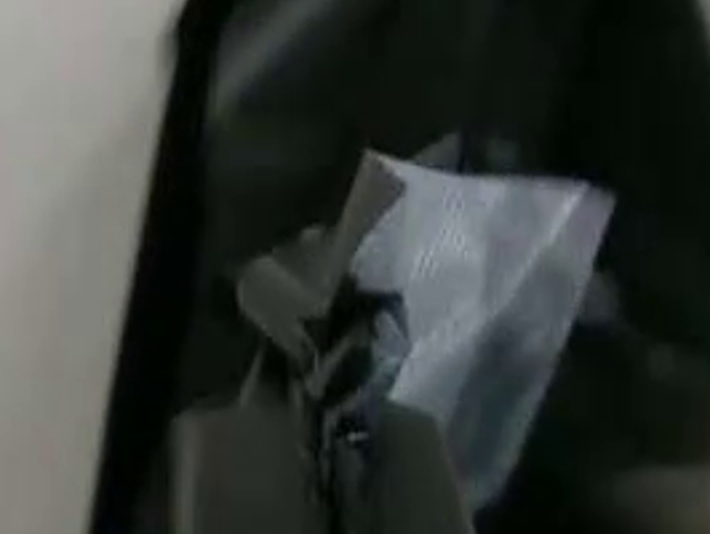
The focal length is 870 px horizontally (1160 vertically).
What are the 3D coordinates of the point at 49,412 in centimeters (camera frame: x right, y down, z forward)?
(-13.5, 4.8, 36.6)

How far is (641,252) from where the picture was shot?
41.5 centimetres

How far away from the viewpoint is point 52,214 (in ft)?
1.124

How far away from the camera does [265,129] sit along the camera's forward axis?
315mm

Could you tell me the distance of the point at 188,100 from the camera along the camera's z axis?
336 millimetres

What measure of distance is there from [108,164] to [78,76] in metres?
0.029

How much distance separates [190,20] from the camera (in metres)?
0.344

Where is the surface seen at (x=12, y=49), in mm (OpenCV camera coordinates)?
(-130, -62, 319)

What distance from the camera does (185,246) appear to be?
12.90 inches

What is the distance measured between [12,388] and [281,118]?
148mm

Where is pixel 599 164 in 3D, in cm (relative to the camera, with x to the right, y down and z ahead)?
(10.4, -3.2, 40.1)

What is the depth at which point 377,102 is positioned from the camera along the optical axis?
339mm

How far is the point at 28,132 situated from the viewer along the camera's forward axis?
1.082 feet

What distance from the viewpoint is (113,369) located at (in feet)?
1.227
